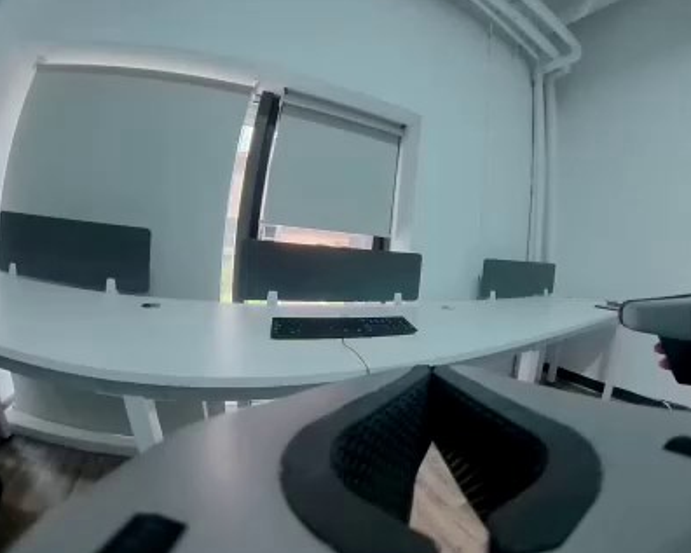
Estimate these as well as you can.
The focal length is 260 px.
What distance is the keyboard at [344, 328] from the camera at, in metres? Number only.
0.817
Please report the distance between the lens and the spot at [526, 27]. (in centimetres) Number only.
106.0
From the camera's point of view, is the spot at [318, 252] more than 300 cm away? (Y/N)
N.
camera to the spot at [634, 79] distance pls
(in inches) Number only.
32.2
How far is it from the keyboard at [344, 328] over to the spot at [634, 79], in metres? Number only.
2.584
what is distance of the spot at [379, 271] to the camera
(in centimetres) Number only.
119.6
